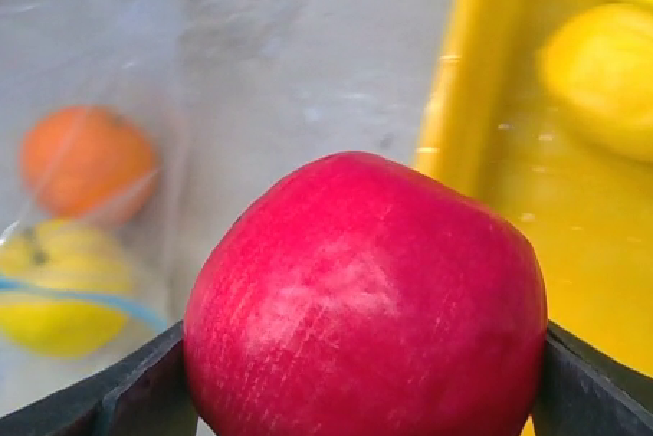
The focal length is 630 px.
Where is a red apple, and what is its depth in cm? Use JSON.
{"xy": [364, 305], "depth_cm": 10.3}
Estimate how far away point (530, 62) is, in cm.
33.4
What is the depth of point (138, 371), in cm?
10.7
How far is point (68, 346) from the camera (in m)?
0.346
